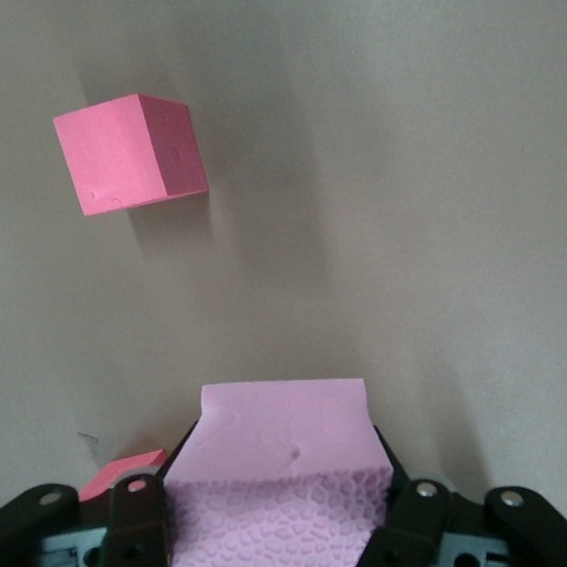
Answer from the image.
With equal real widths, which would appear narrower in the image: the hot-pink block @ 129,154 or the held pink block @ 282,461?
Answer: The hot-pink block
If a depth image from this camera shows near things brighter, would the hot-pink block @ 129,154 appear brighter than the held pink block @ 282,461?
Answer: No
